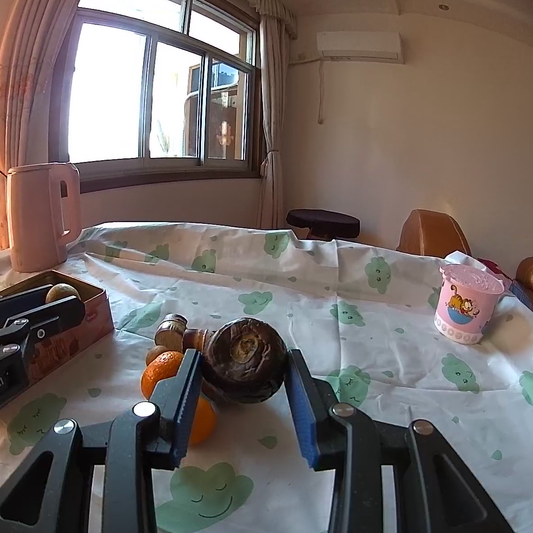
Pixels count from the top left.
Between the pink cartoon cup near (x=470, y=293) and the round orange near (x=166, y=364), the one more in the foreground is the round orange.
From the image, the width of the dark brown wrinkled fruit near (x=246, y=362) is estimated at 33 millimetres.
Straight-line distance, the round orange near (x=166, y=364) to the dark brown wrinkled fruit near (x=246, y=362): 106 millimetres.
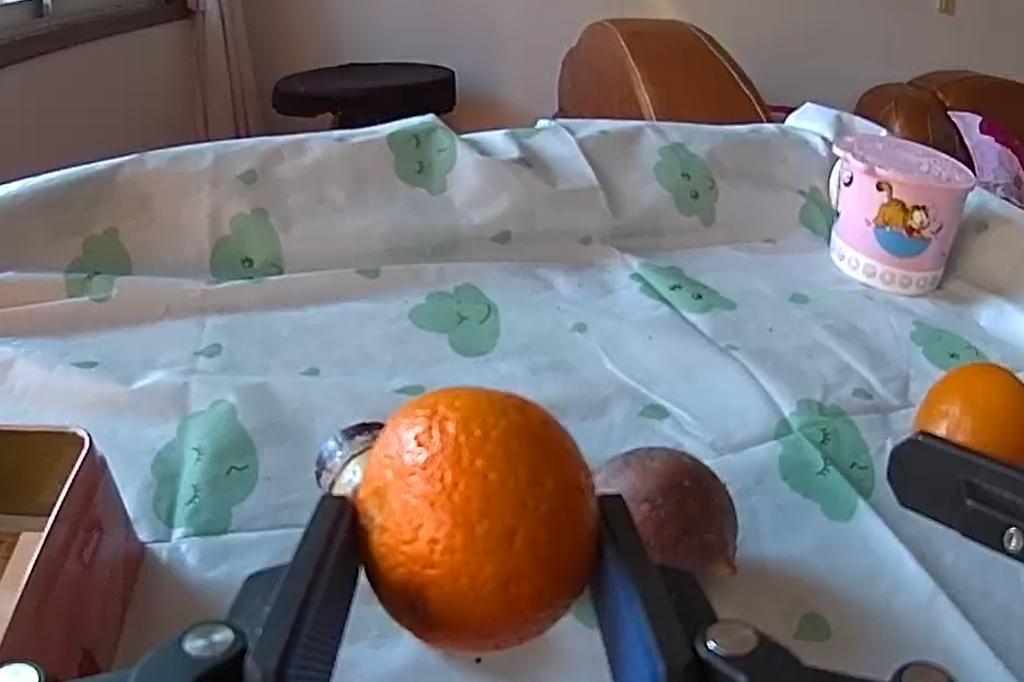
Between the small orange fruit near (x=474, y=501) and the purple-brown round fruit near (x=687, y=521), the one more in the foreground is the small orange fruit.
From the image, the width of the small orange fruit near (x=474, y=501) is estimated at 38 millimetres.
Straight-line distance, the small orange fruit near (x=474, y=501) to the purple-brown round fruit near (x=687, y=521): 89 millimetres.
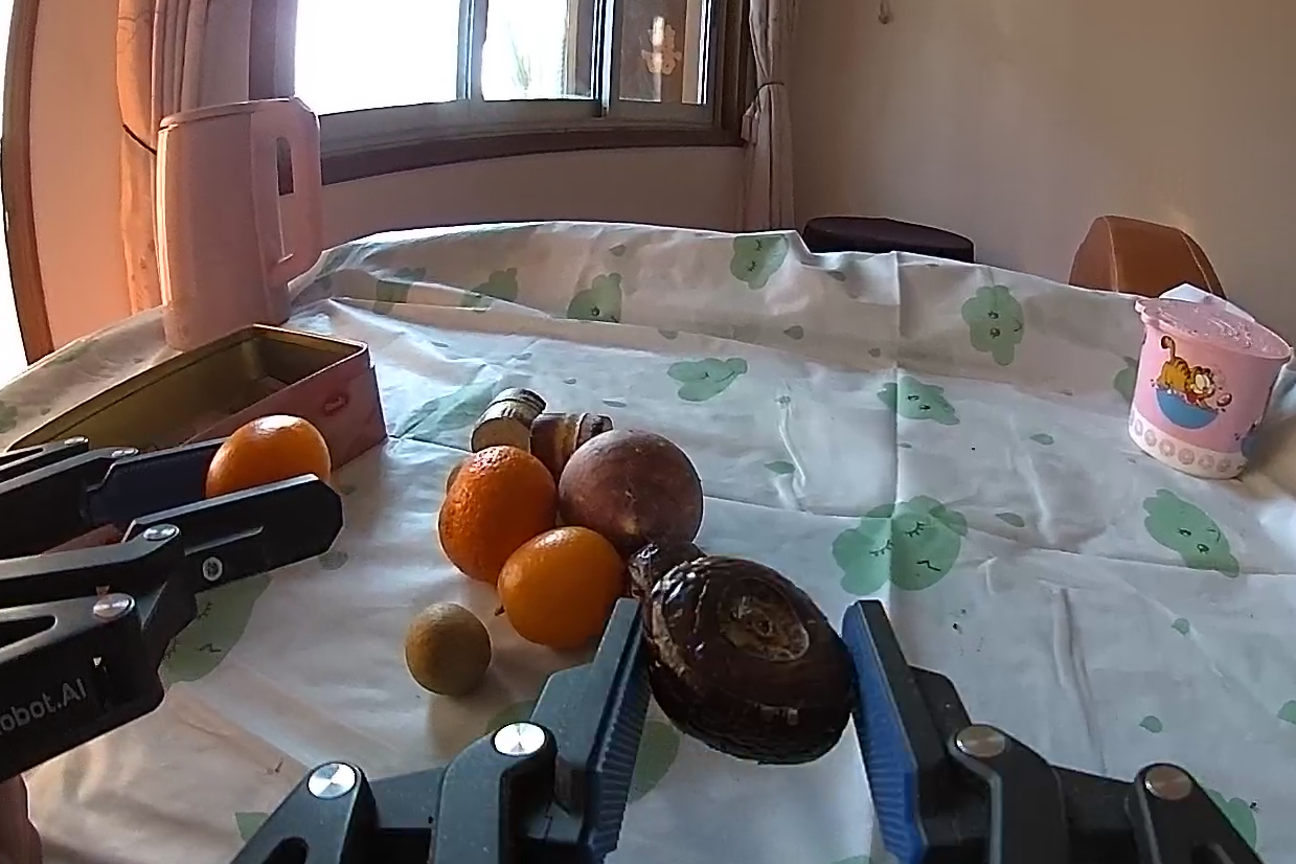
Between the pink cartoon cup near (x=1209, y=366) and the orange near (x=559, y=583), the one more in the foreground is the orange.
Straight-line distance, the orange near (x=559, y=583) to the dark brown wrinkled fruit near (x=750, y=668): 94 millimetres.
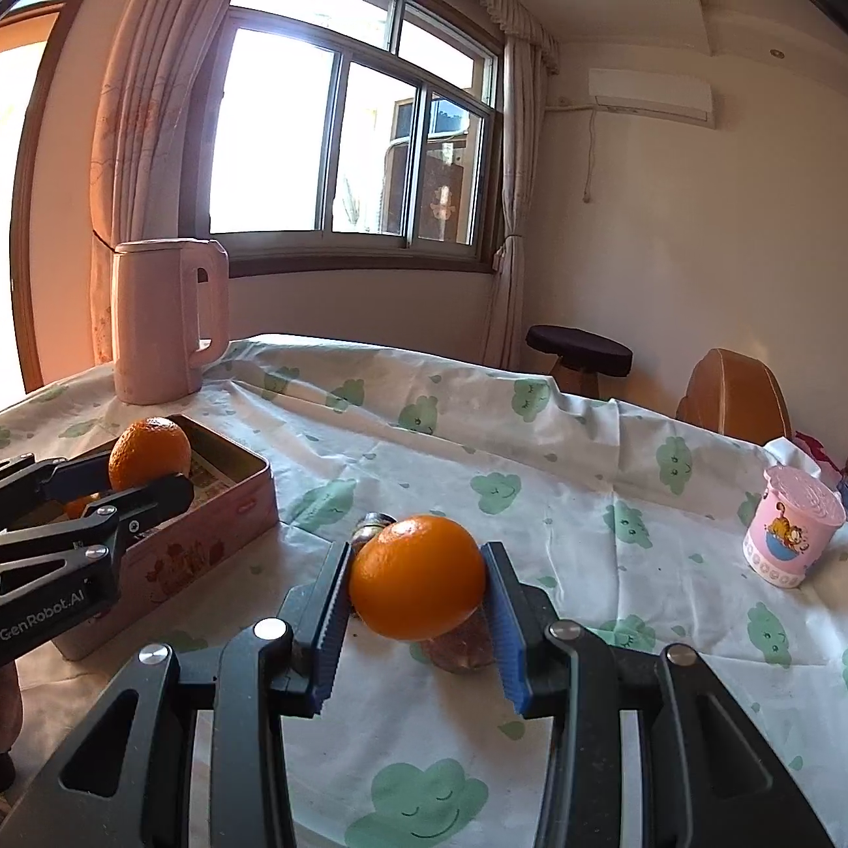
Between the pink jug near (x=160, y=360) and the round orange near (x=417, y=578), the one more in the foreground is the round orange.
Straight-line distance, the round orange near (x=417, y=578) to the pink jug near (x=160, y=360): 496 millimetres.
